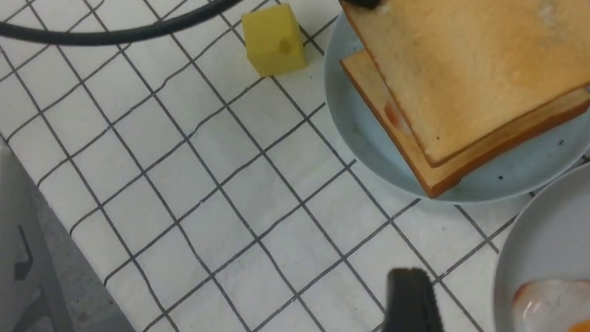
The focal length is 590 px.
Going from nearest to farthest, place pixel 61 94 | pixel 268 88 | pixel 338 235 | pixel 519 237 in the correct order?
pixel 519 237
pixel 338 235
pixel 268 88
pixel 61 94

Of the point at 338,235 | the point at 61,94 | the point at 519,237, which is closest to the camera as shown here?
the point at 519,237

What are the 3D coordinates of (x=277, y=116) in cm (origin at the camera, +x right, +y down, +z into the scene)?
(-1.2, -3.6, 43.6)

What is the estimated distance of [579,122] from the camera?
1.245ft

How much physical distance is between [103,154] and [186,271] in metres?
0.117

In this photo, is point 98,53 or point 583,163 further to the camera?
point 98,53

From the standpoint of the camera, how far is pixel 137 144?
1.501 ft

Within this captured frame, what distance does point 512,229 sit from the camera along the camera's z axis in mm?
358

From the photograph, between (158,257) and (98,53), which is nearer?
(158,257)

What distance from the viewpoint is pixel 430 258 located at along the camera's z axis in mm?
383

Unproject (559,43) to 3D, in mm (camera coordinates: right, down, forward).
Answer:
(146, -67, 326)

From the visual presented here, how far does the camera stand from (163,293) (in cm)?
42.0

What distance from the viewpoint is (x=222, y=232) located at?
0.422 meters

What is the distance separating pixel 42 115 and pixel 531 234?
1.239ft

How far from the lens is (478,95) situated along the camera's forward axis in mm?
337

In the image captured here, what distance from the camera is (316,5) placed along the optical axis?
454 mm

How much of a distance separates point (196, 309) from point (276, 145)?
5.01 inches

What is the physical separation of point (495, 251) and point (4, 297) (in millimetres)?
365

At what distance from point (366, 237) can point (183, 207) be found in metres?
0.135

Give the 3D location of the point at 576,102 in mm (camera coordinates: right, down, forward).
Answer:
(174, -39, 364)

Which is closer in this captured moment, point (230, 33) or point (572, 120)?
point (572, 120)

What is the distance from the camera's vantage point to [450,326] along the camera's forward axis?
37.0cm

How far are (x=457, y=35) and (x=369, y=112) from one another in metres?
0.095
